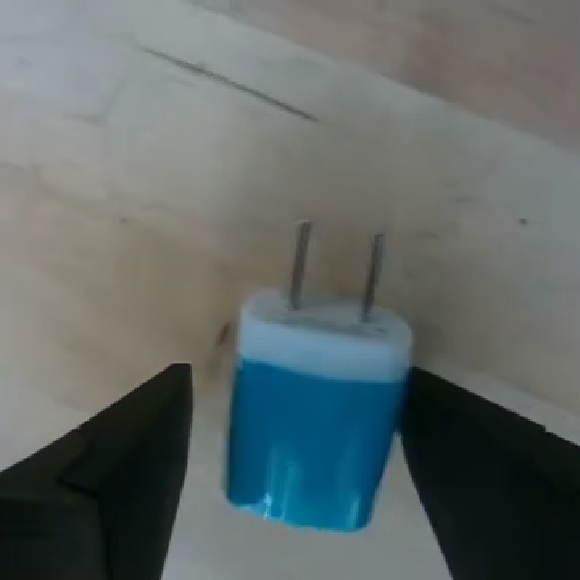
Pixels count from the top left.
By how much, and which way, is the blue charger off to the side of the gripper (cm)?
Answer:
0.2 centimetres to the right to line up with the blue charger.
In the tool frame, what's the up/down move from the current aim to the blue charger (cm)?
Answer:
I'd say 1.8 centimetres up.
